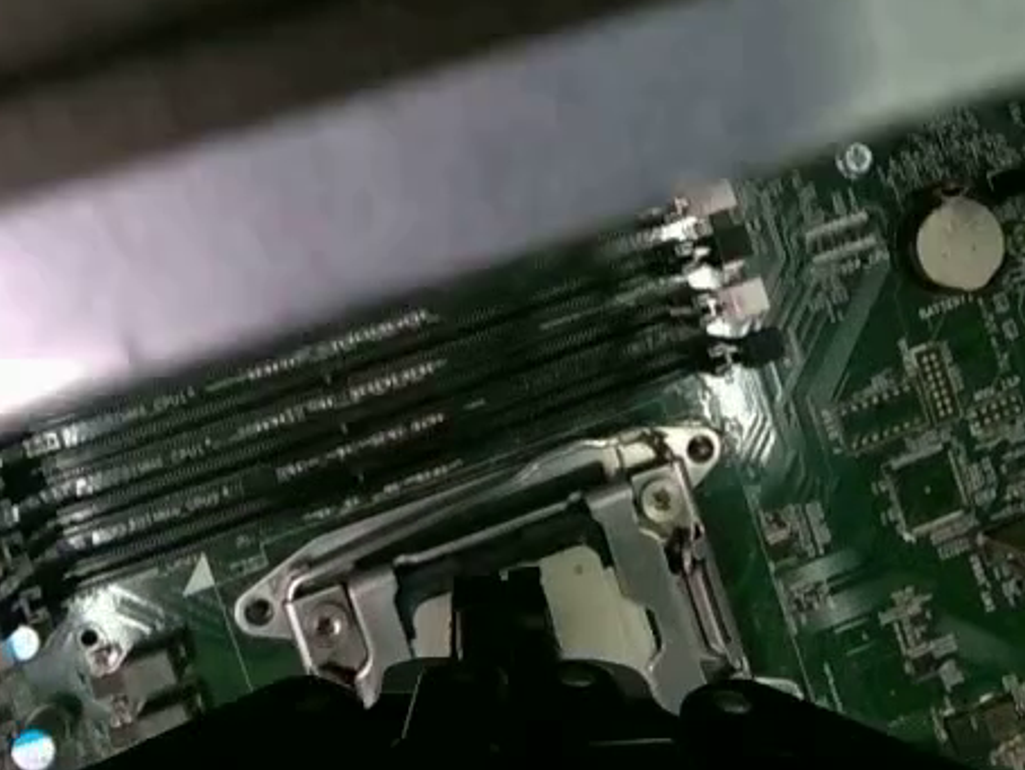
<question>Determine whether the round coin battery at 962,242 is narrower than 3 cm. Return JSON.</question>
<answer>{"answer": true}</answer>
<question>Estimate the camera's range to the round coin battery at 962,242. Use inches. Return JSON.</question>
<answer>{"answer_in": 7.3}</answer>
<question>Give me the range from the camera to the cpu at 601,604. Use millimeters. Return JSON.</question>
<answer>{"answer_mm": 174}</answer>
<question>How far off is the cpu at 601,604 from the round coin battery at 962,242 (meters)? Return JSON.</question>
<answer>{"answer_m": 0.106}</answer>
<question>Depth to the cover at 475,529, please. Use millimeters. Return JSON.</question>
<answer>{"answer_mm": 176}</answer>
